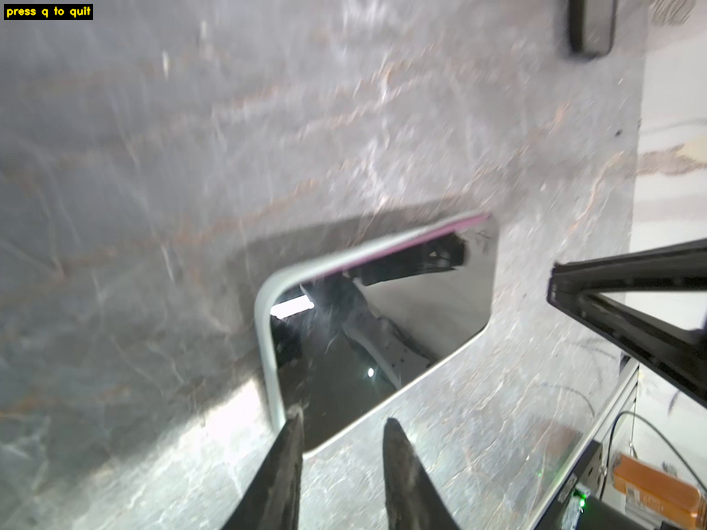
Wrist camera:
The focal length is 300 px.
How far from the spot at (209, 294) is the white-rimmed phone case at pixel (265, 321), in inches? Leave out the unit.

0.8

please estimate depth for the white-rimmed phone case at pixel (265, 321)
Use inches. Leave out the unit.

4.0

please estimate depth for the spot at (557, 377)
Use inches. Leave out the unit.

12.3

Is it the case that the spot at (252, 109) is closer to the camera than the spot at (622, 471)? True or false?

true

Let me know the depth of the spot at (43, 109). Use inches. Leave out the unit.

2.8

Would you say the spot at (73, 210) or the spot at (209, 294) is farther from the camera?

spot at (209, 294)

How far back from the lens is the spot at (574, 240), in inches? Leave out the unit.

11.8

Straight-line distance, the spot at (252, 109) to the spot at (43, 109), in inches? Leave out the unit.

2.2

